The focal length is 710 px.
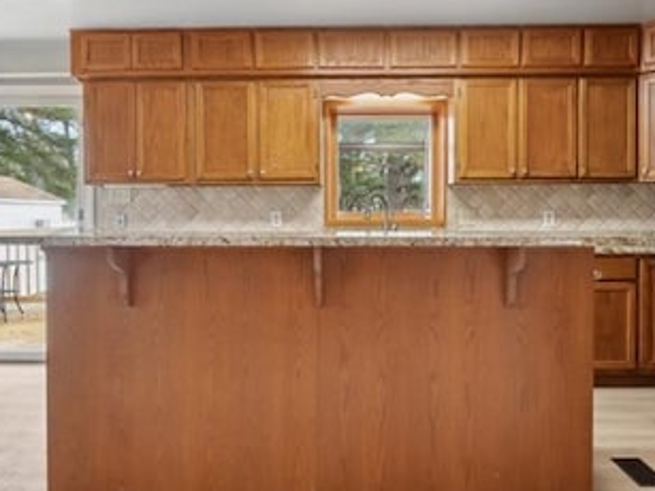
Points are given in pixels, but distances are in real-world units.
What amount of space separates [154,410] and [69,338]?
454 mm

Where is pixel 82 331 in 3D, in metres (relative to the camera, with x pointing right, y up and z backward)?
(-0.99, -0.35, -2.93)

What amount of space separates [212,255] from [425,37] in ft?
8.98

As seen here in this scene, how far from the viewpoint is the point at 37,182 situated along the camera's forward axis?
5.66 metres

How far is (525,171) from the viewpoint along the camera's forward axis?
4.96 meters

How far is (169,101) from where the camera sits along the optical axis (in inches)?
199

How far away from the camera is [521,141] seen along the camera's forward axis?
4.94 meters

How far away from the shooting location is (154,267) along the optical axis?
9.57 feet

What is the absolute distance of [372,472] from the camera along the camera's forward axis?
2.90 meters

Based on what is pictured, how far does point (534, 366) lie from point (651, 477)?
0.91 meters

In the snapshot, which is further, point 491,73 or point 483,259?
point 491,73

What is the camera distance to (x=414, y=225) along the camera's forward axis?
5.31m

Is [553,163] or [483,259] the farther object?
[553,163]

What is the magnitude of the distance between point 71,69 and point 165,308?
2.88m

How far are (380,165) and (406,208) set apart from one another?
1.24 feet

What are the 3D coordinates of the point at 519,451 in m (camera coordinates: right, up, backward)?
(0.78, -0.83, -2.88)

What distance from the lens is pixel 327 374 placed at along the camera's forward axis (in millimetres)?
2897

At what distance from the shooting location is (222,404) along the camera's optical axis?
291cm

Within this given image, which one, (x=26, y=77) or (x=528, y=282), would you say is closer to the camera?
(x=528, y=282)

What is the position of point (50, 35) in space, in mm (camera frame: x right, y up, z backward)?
(-2063, 1571, -5286)

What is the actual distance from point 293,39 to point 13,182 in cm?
256
